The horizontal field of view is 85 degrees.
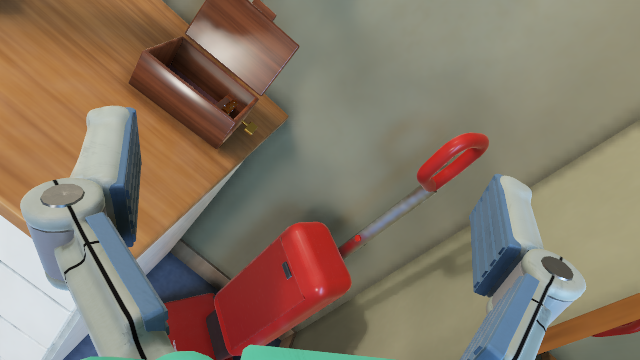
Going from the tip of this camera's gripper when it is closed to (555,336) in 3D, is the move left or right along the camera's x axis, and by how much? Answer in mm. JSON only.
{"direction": "right", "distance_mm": 346}

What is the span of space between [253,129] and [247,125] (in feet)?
0.045

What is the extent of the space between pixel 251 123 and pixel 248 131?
2.9 centimetres

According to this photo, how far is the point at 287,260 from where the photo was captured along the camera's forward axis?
833 mm

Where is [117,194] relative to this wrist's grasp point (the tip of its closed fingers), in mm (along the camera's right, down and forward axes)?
(-49, 8, -43)

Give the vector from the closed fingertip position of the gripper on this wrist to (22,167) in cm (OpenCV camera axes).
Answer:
(-35.7, -1.1, 29.0)

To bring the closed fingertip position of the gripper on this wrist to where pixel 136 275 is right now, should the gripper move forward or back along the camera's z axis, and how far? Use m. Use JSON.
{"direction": "back", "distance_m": 0.062}

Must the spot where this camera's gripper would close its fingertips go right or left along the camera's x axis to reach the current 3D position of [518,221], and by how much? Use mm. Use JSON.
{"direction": "right", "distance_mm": 59}

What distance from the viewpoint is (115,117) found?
0.104 meters

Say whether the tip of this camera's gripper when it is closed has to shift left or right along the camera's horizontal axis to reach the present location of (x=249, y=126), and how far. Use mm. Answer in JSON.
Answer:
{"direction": "left", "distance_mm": 140}

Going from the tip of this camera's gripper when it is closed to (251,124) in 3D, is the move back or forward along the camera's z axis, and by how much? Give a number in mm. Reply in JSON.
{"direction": "forward", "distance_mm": 569}

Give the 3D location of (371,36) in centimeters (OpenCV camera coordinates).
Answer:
(11.5, -32.2, 77.9)

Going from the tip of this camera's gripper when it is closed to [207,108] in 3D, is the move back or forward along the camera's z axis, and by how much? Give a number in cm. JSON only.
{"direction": "forward", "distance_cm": 48.5}

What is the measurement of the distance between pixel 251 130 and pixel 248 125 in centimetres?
1.3

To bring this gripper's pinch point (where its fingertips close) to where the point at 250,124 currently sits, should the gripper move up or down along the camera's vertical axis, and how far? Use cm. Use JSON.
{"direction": "up", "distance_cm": 10.7}

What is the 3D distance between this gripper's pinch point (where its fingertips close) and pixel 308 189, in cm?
89.3

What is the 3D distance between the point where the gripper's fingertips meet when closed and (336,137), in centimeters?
79.9

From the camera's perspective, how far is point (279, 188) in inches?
41.15

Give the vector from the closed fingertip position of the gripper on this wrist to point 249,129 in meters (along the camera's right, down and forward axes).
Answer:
(-0.138, -0.095, 0.554)

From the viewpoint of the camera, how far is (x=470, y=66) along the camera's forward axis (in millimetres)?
754
